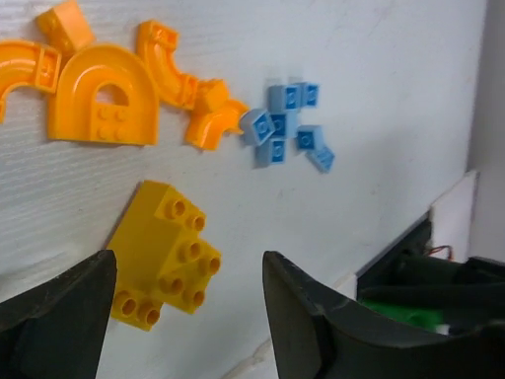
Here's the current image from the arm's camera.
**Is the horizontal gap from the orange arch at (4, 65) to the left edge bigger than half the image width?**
no

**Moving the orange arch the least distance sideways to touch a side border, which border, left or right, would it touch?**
left

